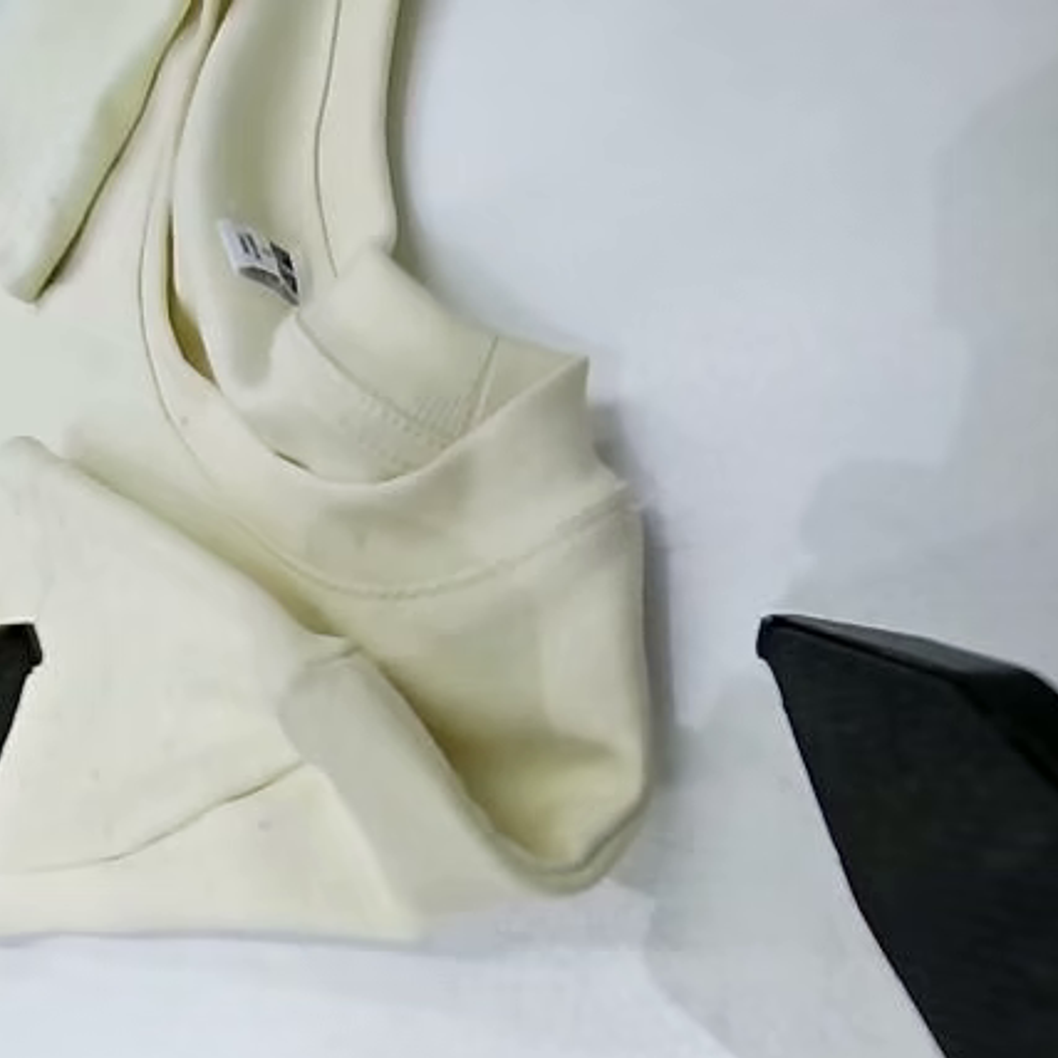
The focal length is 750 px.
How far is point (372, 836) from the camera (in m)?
0.120
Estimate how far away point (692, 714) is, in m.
0.120
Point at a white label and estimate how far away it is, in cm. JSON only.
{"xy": [253, 253], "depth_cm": 16.4}
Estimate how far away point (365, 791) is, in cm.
11.6
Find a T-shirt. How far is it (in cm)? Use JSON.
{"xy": [90, 365], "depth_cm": 20.5}
